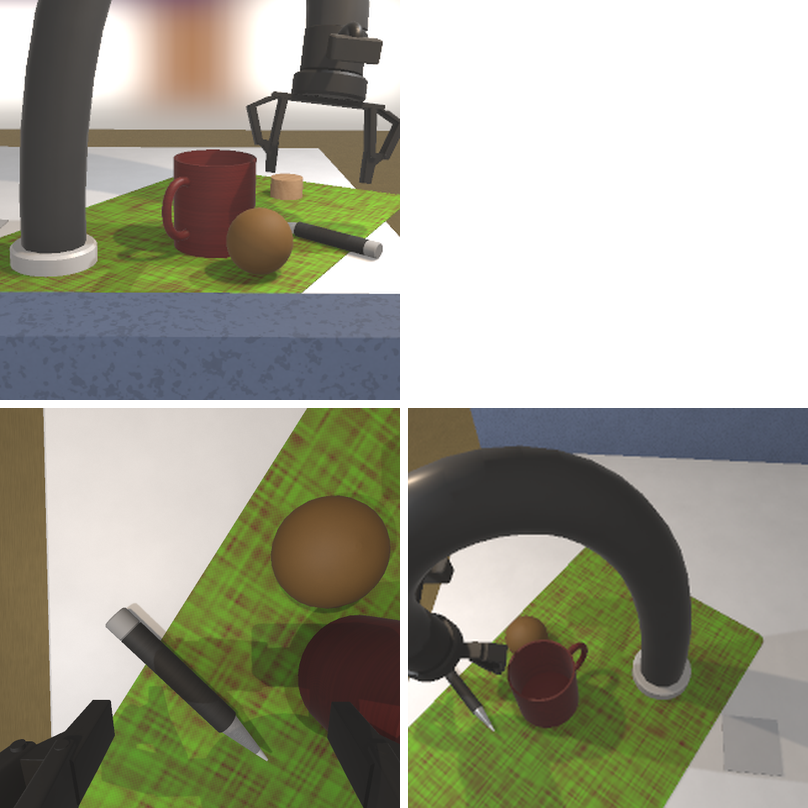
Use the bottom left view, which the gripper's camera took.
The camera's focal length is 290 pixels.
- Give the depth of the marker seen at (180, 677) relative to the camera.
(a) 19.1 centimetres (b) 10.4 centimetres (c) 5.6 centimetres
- a
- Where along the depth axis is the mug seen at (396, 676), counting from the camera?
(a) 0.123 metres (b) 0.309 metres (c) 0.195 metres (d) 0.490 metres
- a
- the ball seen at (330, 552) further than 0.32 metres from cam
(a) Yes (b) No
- b
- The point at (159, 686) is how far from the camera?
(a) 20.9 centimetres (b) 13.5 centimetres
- a
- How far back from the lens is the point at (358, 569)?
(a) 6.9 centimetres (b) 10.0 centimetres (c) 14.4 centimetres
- c
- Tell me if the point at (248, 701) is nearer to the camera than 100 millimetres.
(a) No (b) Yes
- a
